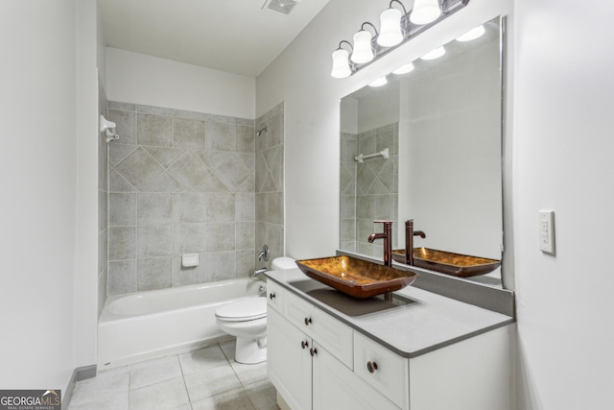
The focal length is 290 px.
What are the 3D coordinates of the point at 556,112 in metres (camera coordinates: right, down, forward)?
(0.72, -0.26, 0.85)

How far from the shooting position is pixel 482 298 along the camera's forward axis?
3.89 feet

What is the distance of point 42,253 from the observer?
4.62ft

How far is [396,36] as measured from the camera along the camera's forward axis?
146cm

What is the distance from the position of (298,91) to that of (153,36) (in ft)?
4.58

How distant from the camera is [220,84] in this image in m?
3.32

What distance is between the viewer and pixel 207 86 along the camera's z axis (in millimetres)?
3258

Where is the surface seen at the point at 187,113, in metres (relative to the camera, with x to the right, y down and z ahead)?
(-1.27, -0.97, 3.15)

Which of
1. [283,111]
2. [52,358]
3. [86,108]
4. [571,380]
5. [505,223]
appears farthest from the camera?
[283,111]

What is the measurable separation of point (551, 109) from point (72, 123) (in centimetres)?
251

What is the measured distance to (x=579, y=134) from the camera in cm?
75

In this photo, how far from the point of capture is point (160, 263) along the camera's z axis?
9.96 feet

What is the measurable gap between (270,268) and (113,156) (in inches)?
73.2

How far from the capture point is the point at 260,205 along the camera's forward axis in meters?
3.38

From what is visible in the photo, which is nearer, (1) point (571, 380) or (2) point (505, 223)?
(1) point (571, 380)

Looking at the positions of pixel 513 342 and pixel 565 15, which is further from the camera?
pixel 513 342

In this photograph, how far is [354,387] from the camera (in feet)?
3.41

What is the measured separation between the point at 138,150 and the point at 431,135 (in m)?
2.71

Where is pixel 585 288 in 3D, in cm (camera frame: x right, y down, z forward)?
(69, 21, 73)

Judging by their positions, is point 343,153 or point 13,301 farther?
point 343,153

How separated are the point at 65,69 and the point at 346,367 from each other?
223 centimetres

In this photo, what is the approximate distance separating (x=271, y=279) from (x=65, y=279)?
1.30 m

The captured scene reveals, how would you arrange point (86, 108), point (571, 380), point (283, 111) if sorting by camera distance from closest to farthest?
1. point (571, 380)
2. point (86, 108)
3. point (283, 111)
